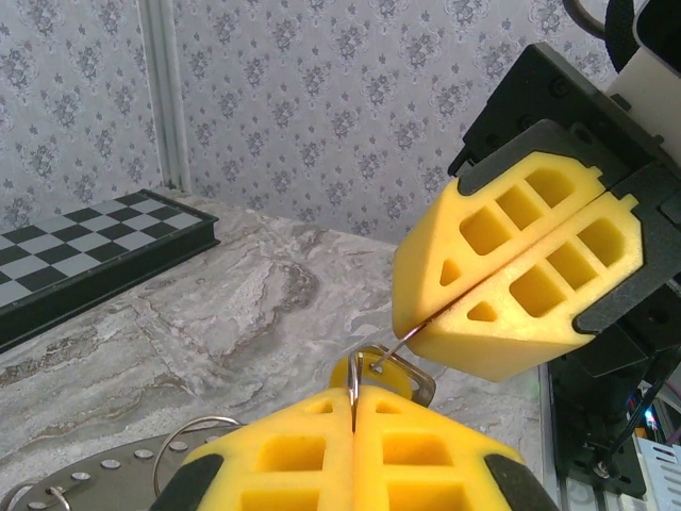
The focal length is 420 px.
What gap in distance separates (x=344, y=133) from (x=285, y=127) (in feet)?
0.379

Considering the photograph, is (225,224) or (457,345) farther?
(225,224)

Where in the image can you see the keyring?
[367, 365]

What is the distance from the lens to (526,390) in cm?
44.5

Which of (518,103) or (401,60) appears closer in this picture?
(518,103)

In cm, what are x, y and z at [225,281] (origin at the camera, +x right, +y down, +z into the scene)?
(-16.4, 3.4, 56.8)

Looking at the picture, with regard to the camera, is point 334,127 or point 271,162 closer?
point 334,127

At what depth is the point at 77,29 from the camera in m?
0.634

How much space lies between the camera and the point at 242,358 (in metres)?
0.450

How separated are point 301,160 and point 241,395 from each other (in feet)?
1.630

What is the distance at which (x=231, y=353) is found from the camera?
1.486 feet

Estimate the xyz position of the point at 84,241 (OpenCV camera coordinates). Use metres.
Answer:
(-0.347, -0.020, 0.551)

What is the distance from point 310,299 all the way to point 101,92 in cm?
51.7

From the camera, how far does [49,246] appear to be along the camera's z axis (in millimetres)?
530

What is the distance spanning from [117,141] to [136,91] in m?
0.101

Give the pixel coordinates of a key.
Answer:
(343,373)

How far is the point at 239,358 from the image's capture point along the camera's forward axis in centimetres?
44.9

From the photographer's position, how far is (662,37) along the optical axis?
102 mm

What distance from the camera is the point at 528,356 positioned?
10.2 cm
